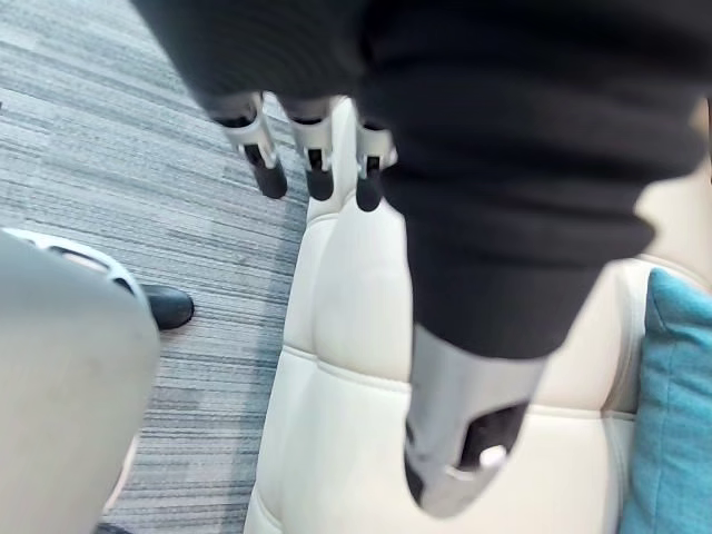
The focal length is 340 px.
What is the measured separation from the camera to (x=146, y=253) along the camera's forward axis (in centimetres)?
53.4

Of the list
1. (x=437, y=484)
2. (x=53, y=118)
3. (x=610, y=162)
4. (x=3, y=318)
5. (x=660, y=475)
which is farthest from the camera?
(x=53, y=118)

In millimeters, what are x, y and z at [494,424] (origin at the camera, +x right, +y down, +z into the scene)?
(25, 28, 64)

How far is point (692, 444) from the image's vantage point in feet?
1.07

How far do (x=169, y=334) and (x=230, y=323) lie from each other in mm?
92

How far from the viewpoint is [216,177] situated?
1.922ft

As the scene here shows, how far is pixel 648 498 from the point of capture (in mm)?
338

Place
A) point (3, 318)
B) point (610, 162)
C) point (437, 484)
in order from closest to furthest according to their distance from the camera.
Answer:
point (610, 162), point (437, 484), point (3, 318)

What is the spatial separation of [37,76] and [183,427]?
589 mm

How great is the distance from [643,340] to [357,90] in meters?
0.48

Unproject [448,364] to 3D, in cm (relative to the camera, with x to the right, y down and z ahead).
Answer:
(1.5, 1.6, 6.1)

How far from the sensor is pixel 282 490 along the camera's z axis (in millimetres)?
412

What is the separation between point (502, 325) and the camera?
5.3 cm

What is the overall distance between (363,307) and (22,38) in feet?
2.23

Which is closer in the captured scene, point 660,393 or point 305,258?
point 660,393

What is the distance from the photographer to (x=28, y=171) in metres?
0.49

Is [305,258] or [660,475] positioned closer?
[660,475]

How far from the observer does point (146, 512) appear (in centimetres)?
51.0

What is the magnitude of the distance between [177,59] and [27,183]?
624 mm

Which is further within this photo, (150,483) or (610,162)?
(150,483)

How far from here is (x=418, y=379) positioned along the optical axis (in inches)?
2.70

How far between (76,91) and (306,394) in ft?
1.93

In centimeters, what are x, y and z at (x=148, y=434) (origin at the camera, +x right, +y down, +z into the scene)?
(-33.4, 24.2, 52.0)
